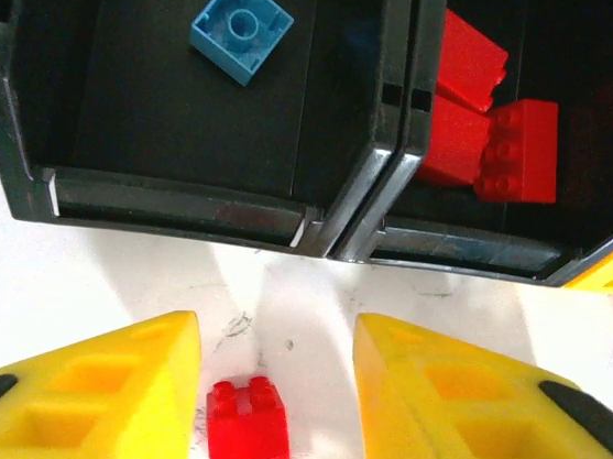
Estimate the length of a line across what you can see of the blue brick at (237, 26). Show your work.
True size ≈ 3.2 cm
Edge pixels: (209, 3), (270, 52)
Apparent size = sqrt((270 - 209)^2 + (52 - 3)^2) = 78 px
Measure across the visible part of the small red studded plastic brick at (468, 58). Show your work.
True size ≈ 3.4 cm
Edge pixels: (450, 99), (480, 33)
Apparent size = sqrt((480 - 450)^2 + (99 - 33)^2) = 72 px
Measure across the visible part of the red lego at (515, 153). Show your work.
True size ≈ 4.8 cm
Edge pixels: (514, 202), (518, 102)
Apparent size = sqrt((518 - 514)^2 + (202 - 102)^2) = 100 px
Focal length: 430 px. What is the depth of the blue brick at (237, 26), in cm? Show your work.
Depth = focal length * true size / apparent size = 430 * 3.2 / 78 = 17.6 cm
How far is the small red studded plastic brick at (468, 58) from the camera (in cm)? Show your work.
Depth = focal length * true size / apparent size = 430 * 3.4 / 72 = 20.3 cm
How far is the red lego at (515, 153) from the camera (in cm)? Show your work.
Depth = focal length * true size / apparent size = 430 * 4.8 / 100 = 20.6 cm
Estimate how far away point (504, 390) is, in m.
0.062
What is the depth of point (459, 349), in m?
0.073
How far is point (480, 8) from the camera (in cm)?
23.4
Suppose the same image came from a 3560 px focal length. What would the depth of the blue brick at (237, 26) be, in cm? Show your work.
Depth = focal length * true size / apparent size = 3560 * 3.2 / 78 = 146.1 cm
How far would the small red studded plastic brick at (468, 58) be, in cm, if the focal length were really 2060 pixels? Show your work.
Depth = focal length * true size / apparent size = 2060 * 3.4 / 72 = 97.3 cm
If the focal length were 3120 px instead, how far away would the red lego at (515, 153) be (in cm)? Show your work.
Depth = focal length * true size / apparent size = 3120 * 4.8 / 100 = 149.8 cm
